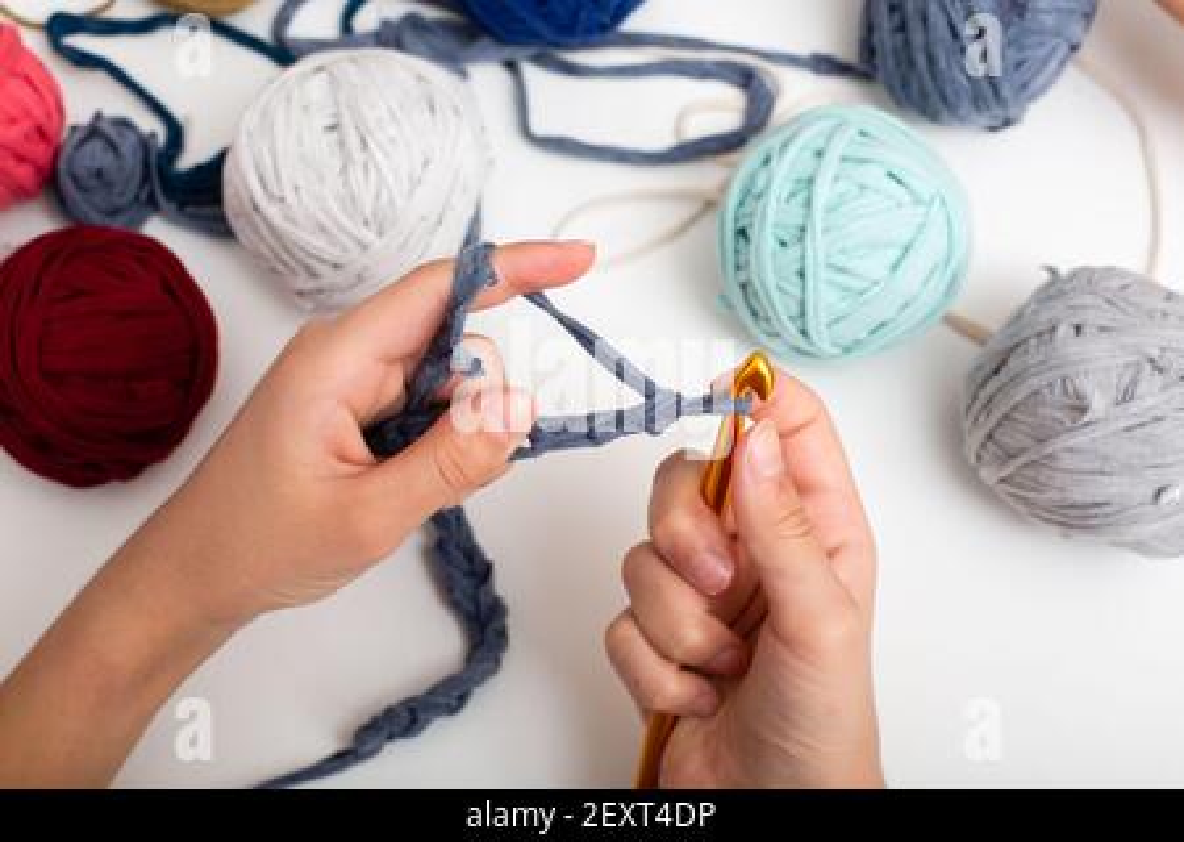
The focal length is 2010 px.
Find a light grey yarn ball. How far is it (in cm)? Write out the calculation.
Location: (356, 172)
Endpoints: (248, 248), (469, 93)
Size in pixels = √((469 - 248)² + (248 - 93)²) = 270 px
True size ≈ 9.4 cm
Distance = focal length × true size / size in pixels = 2010 × 9.4 / 270 = 70.0 cm
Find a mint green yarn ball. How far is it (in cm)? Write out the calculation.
Location: (843, 235)
Endpoints: (751, 330), (927, 146)
Size in pixels = √((927 - 751)² + (330 - 146)²) = 255 px
True size ≈ 8.8 cm
Distance = focal length × true size / size in pixels = 2010 × 8.8 / 255 = 69.4 cm
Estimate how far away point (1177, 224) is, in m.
0.74
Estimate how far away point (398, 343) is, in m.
0.62
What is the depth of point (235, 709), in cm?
71.0
